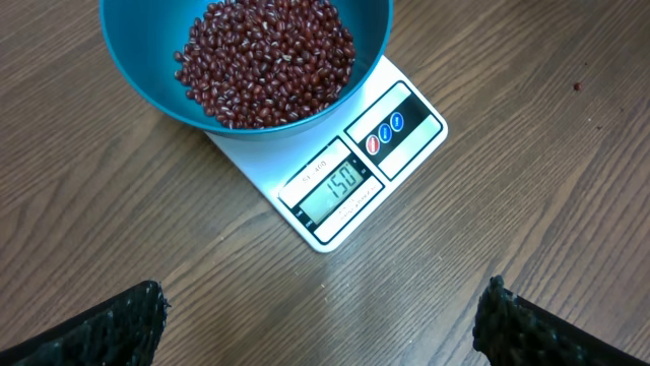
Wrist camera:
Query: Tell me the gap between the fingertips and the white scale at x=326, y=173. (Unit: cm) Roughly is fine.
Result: ~17 centimeters
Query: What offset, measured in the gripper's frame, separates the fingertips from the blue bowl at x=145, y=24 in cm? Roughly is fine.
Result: left by 12 centimeters, up by 7 centimeters, forward by 17 centimeters
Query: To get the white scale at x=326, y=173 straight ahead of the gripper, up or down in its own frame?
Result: down
